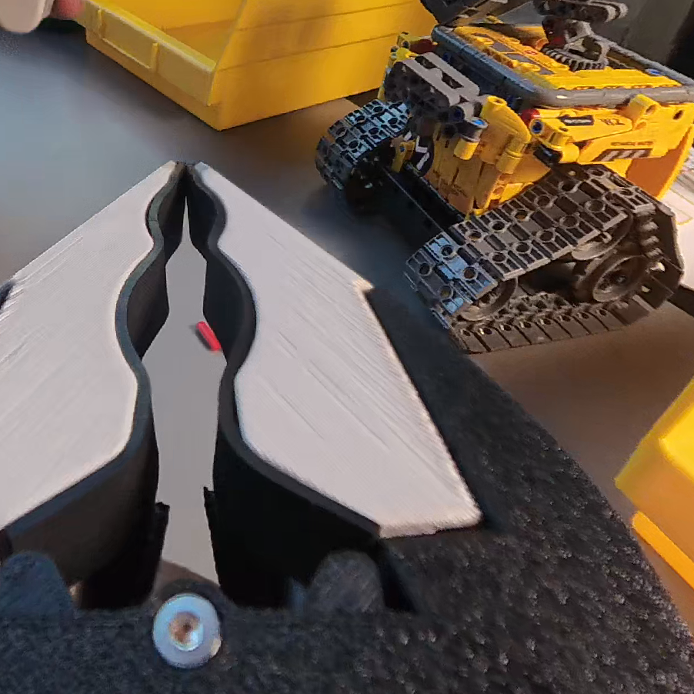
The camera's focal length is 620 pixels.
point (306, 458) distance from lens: 0.075 metres
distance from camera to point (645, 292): 0.360 metres
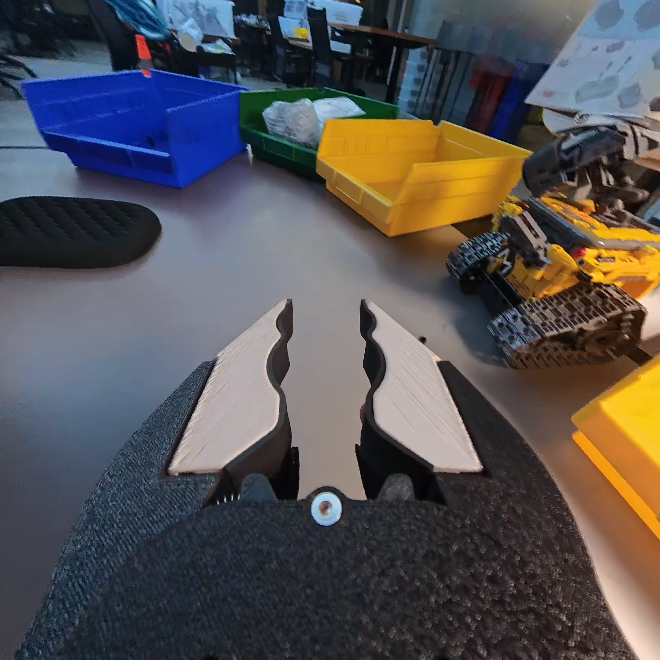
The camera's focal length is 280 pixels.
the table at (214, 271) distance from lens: 0.312 metres
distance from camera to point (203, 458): 0.064 metres
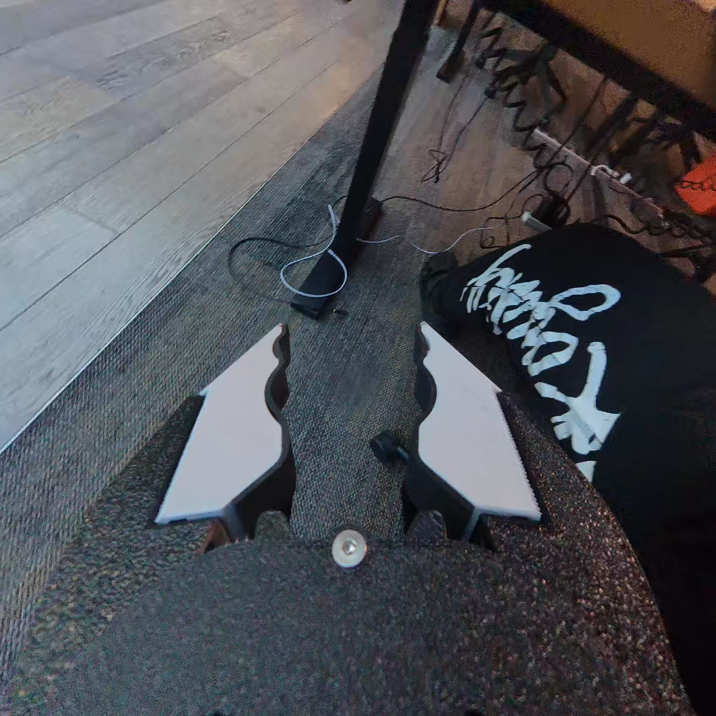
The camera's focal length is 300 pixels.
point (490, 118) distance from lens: 1.731 metres
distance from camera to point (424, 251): 1.067 metres
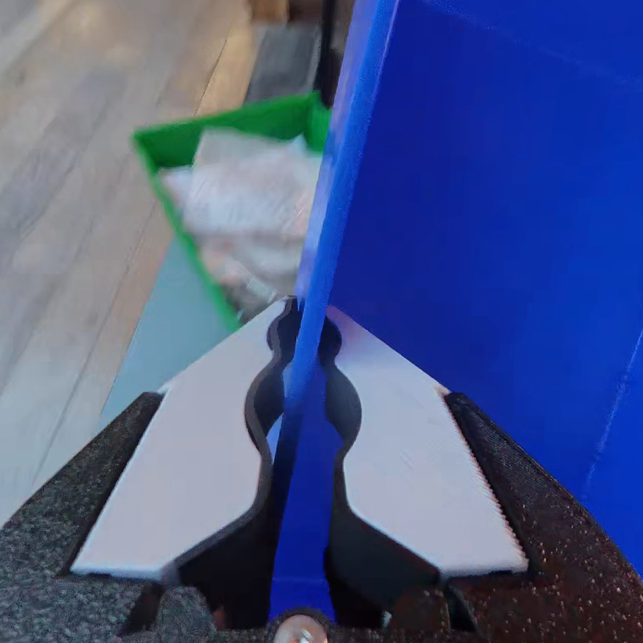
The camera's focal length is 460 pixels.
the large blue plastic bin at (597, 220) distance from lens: 0.214 metres
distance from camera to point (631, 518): 0.223 metres
